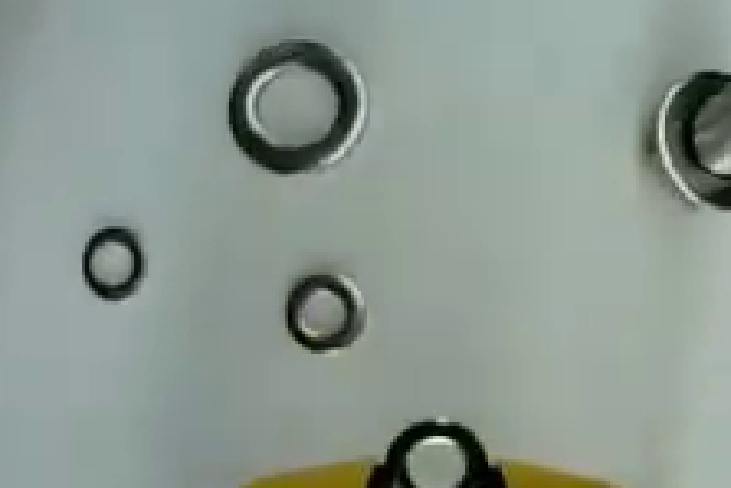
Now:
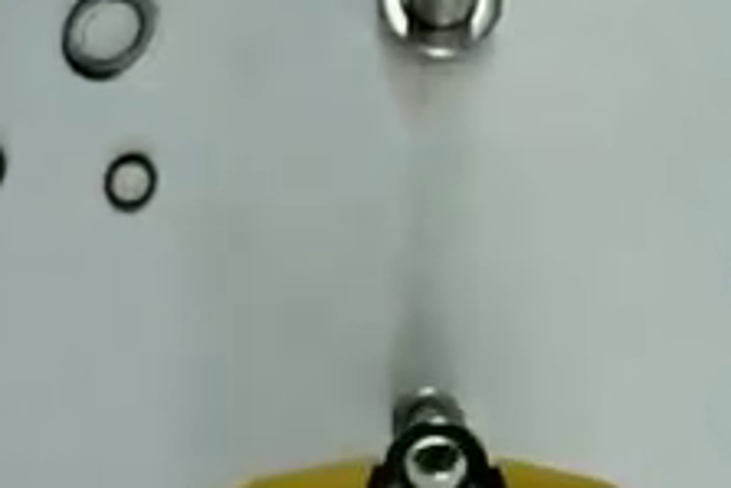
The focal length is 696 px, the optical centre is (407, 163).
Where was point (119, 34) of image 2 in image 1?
[310, 118]
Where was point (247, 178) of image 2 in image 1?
[469, 325]
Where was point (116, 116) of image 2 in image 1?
[297, 223]
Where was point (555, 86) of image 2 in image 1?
out of view
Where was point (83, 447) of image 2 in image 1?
out of view
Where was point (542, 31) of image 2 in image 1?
out of view
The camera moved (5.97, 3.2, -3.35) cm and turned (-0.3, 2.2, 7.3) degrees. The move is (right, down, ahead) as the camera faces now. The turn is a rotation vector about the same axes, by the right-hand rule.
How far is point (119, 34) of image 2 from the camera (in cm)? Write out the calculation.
Same point in image 1: (310, 118)
Lens distortion: too large to triangulate
Depth by eye ≈ 20.9 cm
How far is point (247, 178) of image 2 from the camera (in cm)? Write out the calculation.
Same point in image 1: (469, 325)
Lens distortion: small
Without the rotation = (469, 325) rotated by (0.3, -2.2, -7.3) degrees = (462, 313)
Disparity in x = 462 - 247 = 215 px
Pixels from centre = 462 - 407 = 55 px
Depth = (focal length · move right - pixels from centre · move ahead) / disparity = (696 · 5.97 - 55 · (-3.35)) / 215 = (4155.12 - (-184.25)) / 215 = 4339.37 / 215 = 20.2 cm
